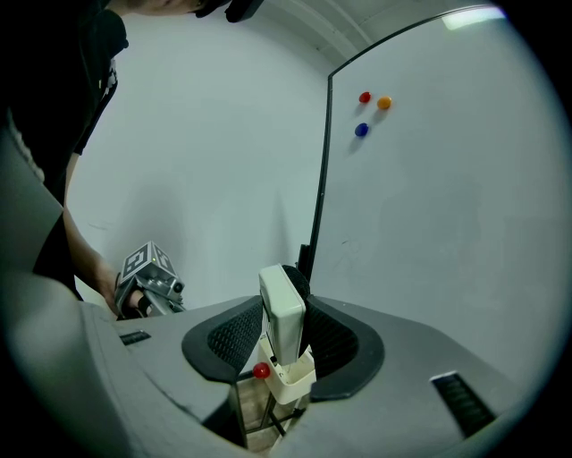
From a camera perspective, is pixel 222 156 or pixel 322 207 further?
pixel 222 156

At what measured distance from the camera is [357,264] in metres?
0.188

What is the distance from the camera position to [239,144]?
60.5 cm

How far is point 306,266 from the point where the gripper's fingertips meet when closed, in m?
0.184

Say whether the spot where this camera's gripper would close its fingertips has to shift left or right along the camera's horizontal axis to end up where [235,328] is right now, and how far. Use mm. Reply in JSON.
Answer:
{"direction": "left", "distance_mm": 23}

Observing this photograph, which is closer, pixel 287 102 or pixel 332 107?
pixel 332 107

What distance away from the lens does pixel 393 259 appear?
14.3 cm

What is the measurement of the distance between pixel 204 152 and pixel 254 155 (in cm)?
25.1

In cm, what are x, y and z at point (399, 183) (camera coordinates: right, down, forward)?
(15.4, -6.1, 14.6)

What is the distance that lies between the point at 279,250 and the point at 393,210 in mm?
674

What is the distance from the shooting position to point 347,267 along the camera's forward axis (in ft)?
0.662

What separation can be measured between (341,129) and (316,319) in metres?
0.345

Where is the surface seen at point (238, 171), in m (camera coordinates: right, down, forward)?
(-0.236, -0.283, 0.618)

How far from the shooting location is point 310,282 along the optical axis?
267 mm

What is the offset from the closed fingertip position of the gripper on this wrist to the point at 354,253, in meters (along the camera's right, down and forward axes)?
(0.113, -0.014, 0.089)

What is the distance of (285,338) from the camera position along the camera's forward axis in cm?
9.2

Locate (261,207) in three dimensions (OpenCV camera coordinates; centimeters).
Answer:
(-12.9, -11.3, 70.1)

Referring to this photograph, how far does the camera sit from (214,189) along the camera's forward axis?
0.566 meters

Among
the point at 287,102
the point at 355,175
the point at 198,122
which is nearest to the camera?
the point at 355,175

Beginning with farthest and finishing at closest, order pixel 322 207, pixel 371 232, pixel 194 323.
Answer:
1. pixel 322 207
2. pixel 371 232
3. pixel 194 323

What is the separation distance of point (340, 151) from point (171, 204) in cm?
64.4

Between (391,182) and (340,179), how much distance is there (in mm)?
99

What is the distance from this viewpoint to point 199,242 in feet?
1.801

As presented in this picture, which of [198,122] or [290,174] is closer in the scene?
[198,122]

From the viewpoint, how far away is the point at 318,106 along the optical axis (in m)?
0.883

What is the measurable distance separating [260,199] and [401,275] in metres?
0.662

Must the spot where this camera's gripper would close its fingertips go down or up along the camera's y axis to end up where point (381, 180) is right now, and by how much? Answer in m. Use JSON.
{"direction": "up", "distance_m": 0.125}
